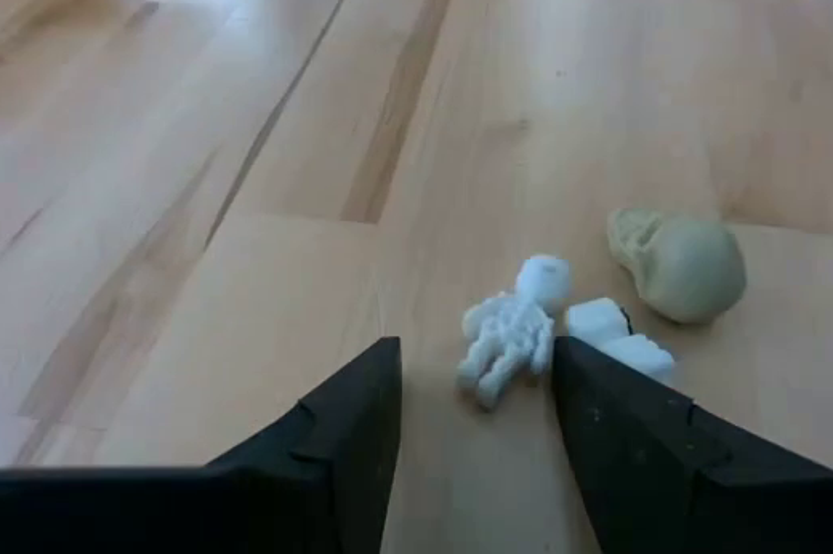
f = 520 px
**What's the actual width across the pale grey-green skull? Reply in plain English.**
Around 2.7 centimeters across.

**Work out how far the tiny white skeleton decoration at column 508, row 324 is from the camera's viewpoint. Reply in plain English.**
Roughly 10.9 centimeters.

